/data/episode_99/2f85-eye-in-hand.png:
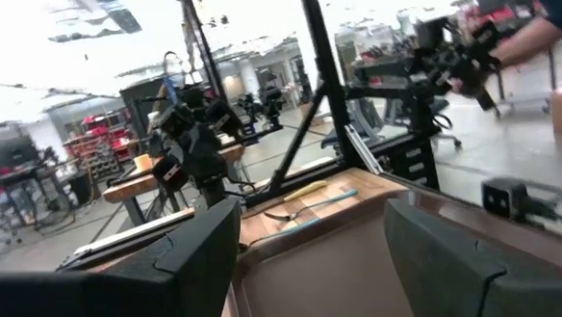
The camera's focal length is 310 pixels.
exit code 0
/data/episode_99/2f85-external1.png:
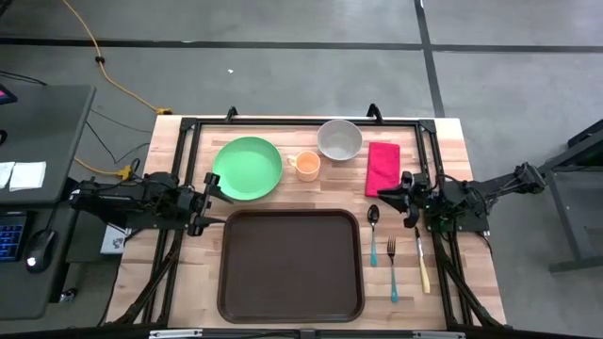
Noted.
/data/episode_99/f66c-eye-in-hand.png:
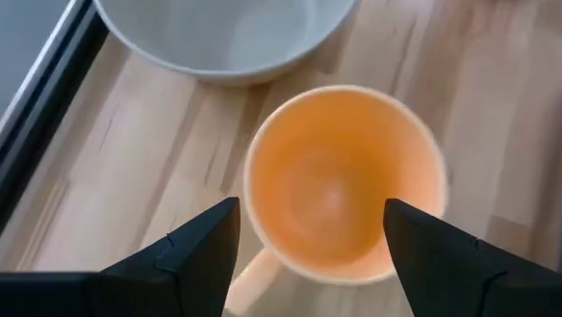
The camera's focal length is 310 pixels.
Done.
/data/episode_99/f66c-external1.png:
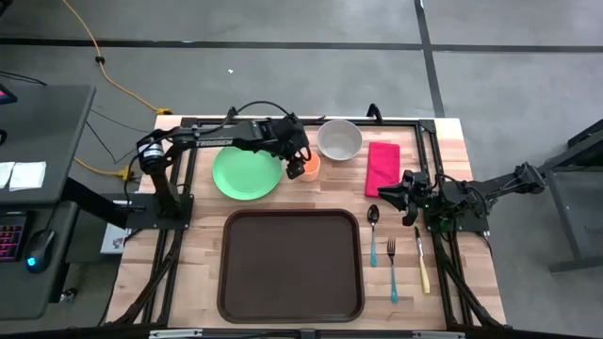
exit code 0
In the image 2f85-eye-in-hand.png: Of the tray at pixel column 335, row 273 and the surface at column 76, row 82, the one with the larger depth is the surface at column 76, row 82.
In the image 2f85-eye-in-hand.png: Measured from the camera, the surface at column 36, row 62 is 4.58 meters away.
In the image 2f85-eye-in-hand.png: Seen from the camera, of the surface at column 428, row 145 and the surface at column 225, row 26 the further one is the surface at column 225, row 26.
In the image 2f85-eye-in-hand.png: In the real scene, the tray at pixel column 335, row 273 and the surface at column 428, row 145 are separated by 0.62 meters, point to point.
